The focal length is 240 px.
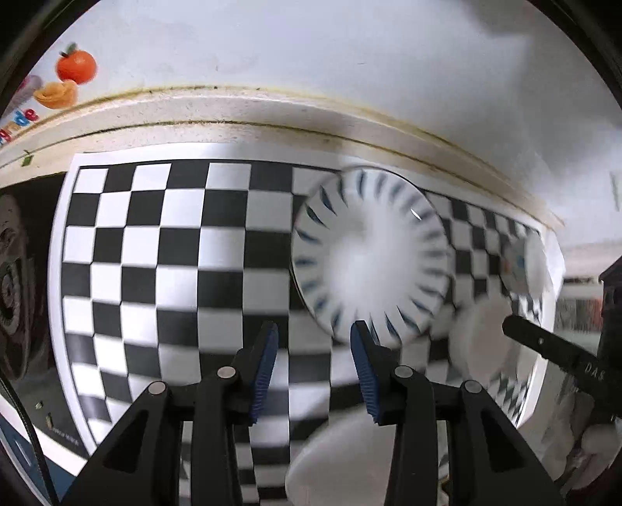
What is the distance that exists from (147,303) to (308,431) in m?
0.21

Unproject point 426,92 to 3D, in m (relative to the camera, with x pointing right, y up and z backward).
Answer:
(0.124, 0.187, -0.188)

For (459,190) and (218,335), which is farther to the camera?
(459,190)

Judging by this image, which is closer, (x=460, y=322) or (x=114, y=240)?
(x=114, y=240)

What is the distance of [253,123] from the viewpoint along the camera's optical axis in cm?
23.6

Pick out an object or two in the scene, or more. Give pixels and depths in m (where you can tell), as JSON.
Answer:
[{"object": "white ledge", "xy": [241, 109], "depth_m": 0.217}, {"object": "dark stove burner", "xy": [12, 280]}, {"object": "checkered mat", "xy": [156, 241], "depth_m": 0.198}]

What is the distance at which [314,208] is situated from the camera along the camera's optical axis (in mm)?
239

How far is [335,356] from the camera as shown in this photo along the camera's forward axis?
22.9 centimetres

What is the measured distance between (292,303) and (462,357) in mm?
221

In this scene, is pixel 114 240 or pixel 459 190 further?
pixel 459 190

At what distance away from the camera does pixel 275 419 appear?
207 mm

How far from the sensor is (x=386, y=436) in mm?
213

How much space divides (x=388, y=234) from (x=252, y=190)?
155 mm

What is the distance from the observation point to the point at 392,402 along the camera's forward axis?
0.06m

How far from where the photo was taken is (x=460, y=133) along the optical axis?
0.801 ft

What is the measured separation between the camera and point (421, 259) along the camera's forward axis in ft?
0.87

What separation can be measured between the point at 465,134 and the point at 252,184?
0.948 feet

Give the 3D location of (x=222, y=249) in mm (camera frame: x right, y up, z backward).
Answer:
(-85, 14, -214)
